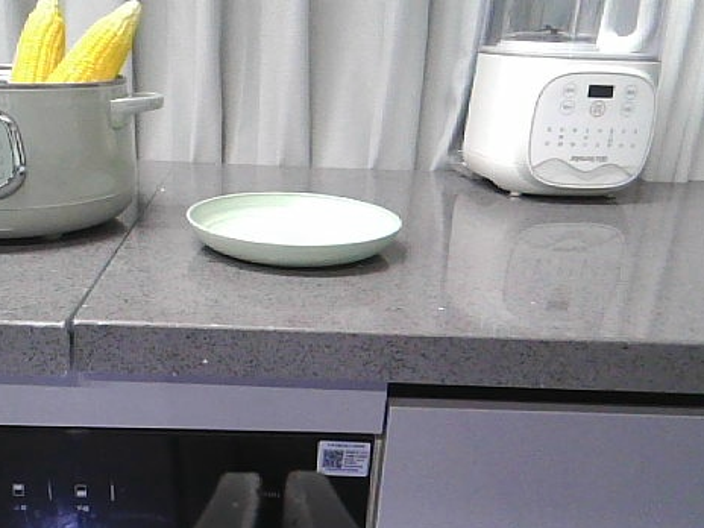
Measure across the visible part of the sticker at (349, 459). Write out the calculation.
Physical span ≈ 3.9 cm
Endpoints: (317, 458), (369, 460)
Span in the image = √((369 - 317)² + (460 - 458)²) = 52 px
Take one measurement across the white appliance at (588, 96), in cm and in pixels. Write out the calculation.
Physical span ≈ 21.4 cm
Endpoints: (472, 90), (654, 100)
Span in the image = √((654 - 472)² + (100 - 90)²) = 182 px
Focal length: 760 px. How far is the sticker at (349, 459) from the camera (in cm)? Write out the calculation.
Depth = focal length × physical span / span in the image = 760 × 3.9 / 52 = 57.0 cm
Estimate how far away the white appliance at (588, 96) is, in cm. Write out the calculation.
Depth = focal length × physical span / span in the image = 760 × 21.4 / 182 = 89.4 cm
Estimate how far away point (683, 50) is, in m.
1.032
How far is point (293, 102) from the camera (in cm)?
106.7
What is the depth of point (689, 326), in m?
0.554
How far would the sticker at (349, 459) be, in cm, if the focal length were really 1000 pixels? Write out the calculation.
Depth = focal length × physical span / span in the image = 1000 × 3.9 / 52 = 75.0 cm
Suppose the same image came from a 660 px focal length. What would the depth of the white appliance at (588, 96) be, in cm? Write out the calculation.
Depth = focal length × physical span / span in the image = 660 × 21.4 / 182 = 77.6 cm
